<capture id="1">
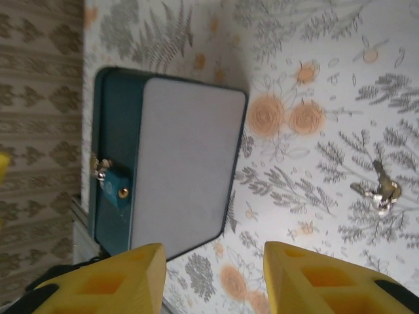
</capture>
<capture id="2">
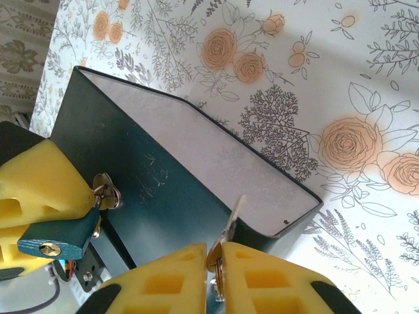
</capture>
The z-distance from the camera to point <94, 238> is 16 centimeters.
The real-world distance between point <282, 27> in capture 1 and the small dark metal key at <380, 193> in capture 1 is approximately 16 centimeters.
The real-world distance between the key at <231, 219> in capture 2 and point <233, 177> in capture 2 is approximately 4 centimeters.
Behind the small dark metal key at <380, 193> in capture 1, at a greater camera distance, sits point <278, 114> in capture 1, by 6 centimeters.
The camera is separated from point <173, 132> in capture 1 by 20 centimeters.
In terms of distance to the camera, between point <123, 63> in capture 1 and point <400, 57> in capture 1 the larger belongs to point <123, 63> in capture 1.
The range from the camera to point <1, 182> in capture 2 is 10 centimeters.
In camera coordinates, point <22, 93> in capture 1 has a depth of 58 centimeters.
